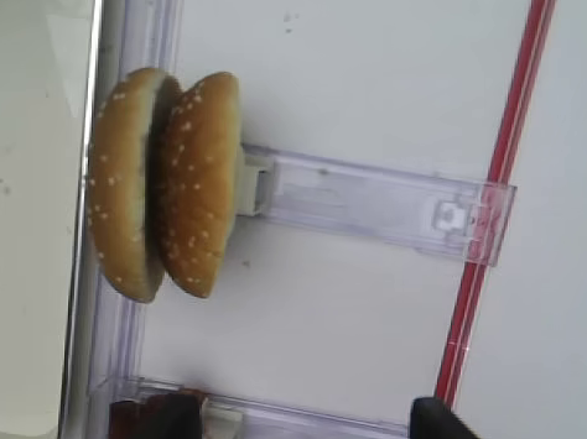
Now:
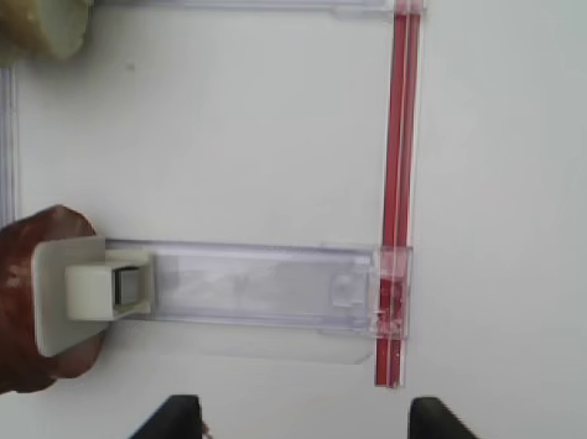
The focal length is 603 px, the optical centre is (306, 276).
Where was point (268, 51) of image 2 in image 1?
[360, 270]
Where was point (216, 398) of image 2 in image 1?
out of view
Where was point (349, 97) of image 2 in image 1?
[420, 314]
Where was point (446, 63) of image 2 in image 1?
[501, 302]
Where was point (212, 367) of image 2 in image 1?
out of view
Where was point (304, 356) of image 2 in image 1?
out of view
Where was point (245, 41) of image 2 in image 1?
[343, 260]
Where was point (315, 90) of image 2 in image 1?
[393, 305]
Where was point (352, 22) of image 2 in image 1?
[431, 260]
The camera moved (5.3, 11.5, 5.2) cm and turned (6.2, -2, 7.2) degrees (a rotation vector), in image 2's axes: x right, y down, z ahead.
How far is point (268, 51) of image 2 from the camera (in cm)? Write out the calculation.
In image 1: (360, 270)
Lens distortion: small
Without the rotation = (360, 270) rotated by (-6.2, 2, -7.2) degrees = (384, 327)
Parallax in y = 327 - 51 = 276 px
Pixels from centre = 327 - 276 = 51 px
Depth = (focal length · move down - pixels from centre · move ahead) / parallax = (603 · 11.5 - 51 · 5.2) / 276 = (6934.5 - 265.2) / 276 = 6669.3 / 276 = 24.2 cm
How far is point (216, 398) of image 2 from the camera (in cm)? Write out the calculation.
In image 1: out of view, so can't triangulate
Depth ≈ 26.0 cm
